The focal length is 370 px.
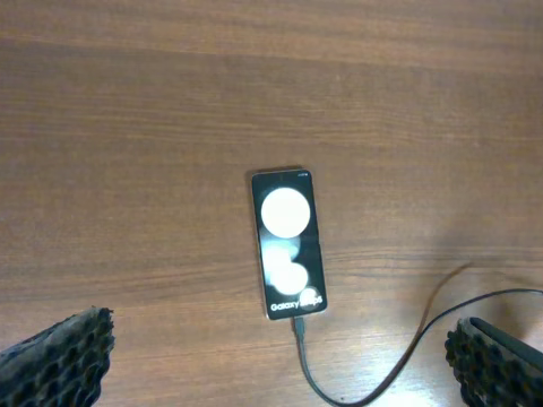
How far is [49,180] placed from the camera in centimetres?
38.5

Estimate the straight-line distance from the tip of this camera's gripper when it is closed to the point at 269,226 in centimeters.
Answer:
32.0

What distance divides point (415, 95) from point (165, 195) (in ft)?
1.104

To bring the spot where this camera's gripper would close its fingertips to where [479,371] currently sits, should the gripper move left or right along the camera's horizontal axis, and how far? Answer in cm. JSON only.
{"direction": "right", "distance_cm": 4.6}

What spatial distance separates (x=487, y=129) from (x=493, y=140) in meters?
0.018

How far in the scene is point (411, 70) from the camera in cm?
47.2

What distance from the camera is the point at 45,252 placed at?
14.91 inches

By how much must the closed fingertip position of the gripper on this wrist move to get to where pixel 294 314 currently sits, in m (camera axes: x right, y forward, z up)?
(0.023, 0.316, -0.091)

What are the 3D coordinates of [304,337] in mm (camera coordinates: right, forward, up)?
(38, 417, -153)

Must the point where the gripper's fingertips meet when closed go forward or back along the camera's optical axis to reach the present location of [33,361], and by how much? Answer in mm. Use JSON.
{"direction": "back", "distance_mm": 26}

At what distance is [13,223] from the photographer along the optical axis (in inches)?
14.82

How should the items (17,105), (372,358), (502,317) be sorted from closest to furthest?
(17,105) < (372,358) < (502,317)

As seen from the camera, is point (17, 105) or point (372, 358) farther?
point (372, 358)

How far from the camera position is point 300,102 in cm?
44.1

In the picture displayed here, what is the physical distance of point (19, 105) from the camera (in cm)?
38.7

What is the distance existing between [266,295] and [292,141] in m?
0.180

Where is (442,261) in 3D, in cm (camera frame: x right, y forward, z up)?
(21.8, 45.5, -7.4)

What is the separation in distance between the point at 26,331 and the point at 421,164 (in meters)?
0.477

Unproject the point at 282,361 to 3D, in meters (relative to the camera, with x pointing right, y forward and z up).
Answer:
(0.012, 0.410, -0.177)

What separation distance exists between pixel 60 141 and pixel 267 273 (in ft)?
0.847

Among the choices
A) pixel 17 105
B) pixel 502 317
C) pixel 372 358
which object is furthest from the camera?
pixel 502 317

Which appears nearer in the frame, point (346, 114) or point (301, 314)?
point (301, 314)

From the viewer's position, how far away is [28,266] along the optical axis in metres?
0.375

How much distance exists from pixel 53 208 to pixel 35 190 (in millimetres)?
25

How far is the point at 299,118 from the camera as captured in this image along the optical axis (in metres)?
0.439

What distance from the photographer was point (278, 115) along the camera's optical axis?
0.435m

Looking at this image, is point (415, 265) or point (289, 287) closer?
point (289, 287)
